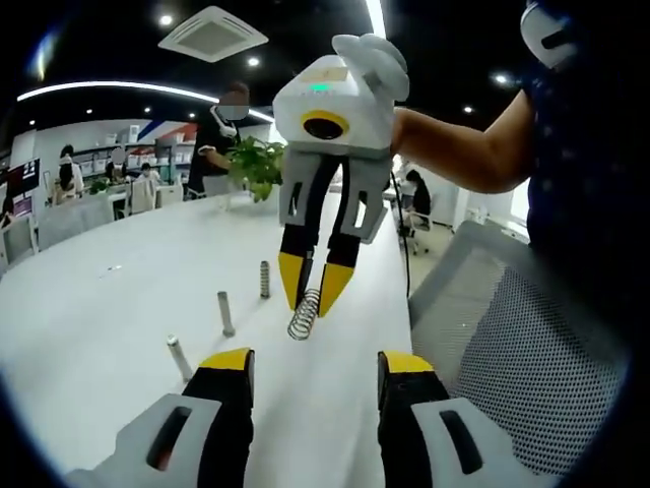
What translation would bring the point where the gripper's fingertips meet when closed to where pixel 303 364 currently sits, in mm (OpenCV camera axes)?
(-23, 58, 86)

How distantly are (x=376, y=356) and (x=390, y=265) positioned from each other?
28.5cm

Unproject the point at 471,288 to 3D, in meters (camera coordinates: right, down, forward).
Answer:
(0.208, 0.050, 0.241)

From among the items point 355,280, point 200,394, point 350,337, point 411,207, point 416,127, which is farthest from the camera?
point 411,207

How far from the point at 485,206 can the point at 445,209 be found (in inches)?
44.63

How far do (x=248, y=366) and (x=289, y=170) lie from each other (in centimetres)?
13.8

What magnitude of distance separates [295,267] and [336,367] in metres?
0.122

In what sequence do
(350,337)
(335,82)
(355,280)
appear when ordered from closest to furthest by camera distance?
(335,82)
(350,337)
(355,280)

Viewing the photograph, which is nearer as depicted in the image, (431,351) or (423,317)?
(431,351)

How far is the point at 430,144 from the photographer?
210 mm

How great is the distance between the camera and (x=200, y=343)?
0.204 metres

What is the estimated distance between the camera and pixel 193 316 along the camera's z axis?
24.4cm

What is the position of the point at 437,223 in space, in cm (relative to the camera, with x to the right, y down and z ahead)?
(278.2, -69.8, 459.3)

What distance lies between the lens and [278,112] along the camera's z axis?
0.106 m

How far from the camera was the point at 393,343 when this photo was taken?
0.242 m

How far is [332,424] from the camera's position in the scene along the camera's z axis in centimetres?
13.8

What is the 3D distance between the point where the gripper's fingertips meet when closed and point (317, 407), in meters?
0.088

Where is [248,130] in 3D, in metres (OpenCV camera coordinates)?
(-1.859, -3.093, 4.613)

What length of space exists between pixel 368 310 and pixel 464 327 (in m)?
0.145

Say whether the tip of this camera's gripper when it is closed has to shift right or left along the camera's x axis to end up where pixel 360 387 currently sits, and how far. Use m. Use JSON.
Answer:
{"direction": "right", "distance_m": 0.034}

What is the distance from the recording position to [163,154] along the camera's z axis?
9.493 ft

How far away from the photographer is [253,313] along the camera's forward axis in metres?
0.273

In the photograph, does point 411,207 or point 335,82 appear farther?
point 411,207

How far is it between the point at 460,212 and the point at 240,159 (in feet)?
15.272

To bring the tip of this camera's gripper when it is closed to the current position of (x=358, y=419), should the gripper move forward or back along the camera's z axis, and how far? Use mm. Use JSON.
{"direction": "forward", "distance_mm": 27}

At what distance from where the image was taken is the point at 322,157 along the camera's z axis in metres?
0.152

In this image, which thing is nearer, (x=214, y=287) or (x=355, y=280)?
(x=214, y=287)
